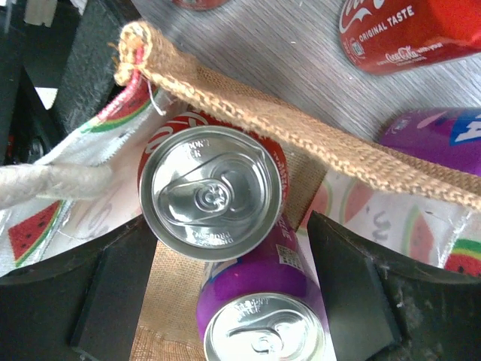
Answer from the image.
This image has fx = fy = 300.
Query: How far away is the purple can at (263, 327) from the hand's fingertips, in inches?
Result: 2.0 in
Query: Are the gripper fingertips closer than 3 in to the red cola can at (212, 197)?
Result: Yes
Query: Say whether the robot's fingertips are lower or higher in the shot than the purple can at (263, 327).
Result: Higher
